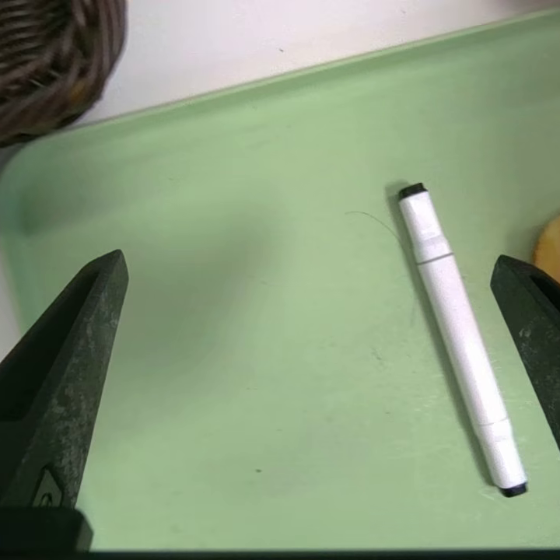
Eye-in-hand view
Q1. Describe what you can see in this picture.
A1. A white marker with black ends lies on a green tray between two dark gripper fingers, with part of a brown woven basket at the top left and a yellowish-tan object at the right edge.

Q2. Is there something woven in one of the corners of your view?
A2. Yes, there is.

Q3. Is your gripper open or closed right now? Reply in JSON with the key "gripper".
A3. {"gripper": "open"}

Q4. How wide does the pen at pixel (460,334) measure? (in m) Number only.
A4. 0.017

Q5. What's the biggest dimension of the pen at pixel (460,334)? (in m) Number only.
A5. 0.153

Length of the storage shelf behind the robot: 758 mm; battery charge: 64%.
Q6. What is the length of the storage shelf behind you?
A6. The storage shelf behind me is 758 mm long.

Q7. Tell me the distance from the camera to the pen at pixel (460,334). (in m) Number only.
A7. 0.236

